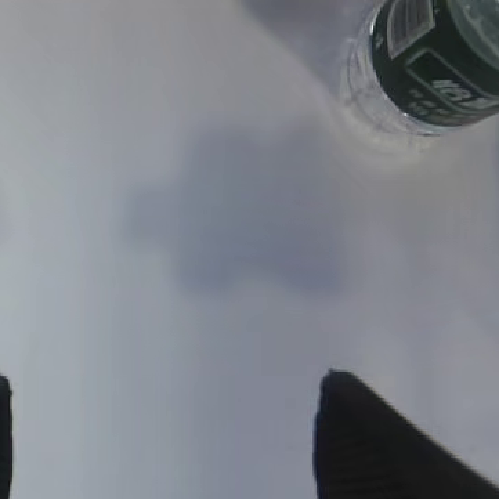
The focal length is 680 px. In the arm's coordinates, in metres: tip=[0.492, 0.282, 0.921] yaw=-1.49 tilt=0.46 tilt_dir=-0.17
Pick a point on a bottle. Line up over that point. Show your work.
Bottle: pixel (488, 26)
Spot straight below the gripper: (113, 352)
Error right in the image: about 0.100 m
Error up in the image: about 0.101 m
Image right, in the arm's axes = (cos(yaw), sin(yaw)) = (cos(-1.49), sin(-1.49)) = (0.081, -0.997)
Image up, in the arm's axes = (-sin(yaw), cos(yaw)) = (0.997, 0.081)
Move = error right * image right + error up * image up = 0.100 * (0.081, -0.997) + 0.101 * (0.997, 0.081) = (0.109, -0.092) m
New position = tip + move = (0.492, 0.282) + (0.109, -0.092) = (0.601, 0.190) m
Length of the move = sqrt(0.109^2 + (-0.092)^2) = 0.143 m
Lined up to begin with (within 0.02 m)? 0.143 >= 0.02, so no
